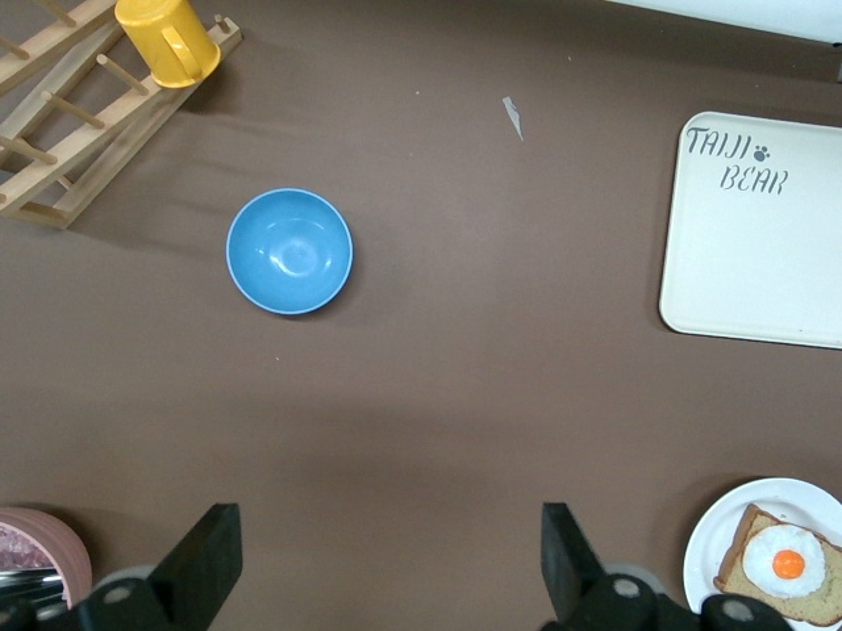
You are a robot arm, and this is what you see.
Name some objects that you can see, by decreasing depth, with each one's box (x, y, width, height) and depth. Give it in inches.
- white rectangular tray: [660, 112, 182, 236], 24.1 in
- white plate: [683, 479, 159, 152], 24.0 in
- fried egg: [742, 525, 83, 73], 23.5 in
- blue bowl: [226, 188, 127, 128], 22.9 in
- wooden rack: [0, 0, 242, 229], 22.7 in
- yellow mug: [114, 0, 107, 88], 18.7 in

